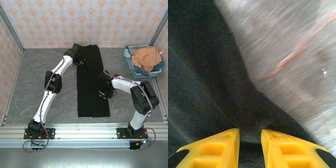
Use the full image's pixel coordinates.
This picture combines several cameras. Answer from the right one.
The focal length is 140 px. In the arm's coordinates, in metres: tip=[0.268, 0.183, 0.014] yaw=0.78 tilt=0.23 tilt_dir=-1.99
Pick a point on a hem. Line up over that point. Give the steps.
Hem: pixel (250, 119)
Where the gripper would land: (251, 134)
Offset right in the image ≈ 0.000 m
Offset up in the image ≈ 0.017 m
Image right, in the arm's axes = (cos(yaw), sin(yaw)) = (cos(0.78), sin(0.78)) = (0.711, 0.703)
Image up, in the arm's axes = (-sin(yaw), cos(yaw)) = (-0.703, 0.711)
Move = offset right × image right + offset up × image up = 0.000 × (0.711, 0.703) + 0.017 × (-0.703, 0.711) = (-0.012, 0.012) m
Target = tip + move = (0.268, 0.183) + (-0.012, 0.012) = (0.256, 0.195) m
Length of the move = √((-0.012)² + 0.012²) = 0.017 m
Lined up already (within 0.02 m)? 0.017 < 0.02, so yes
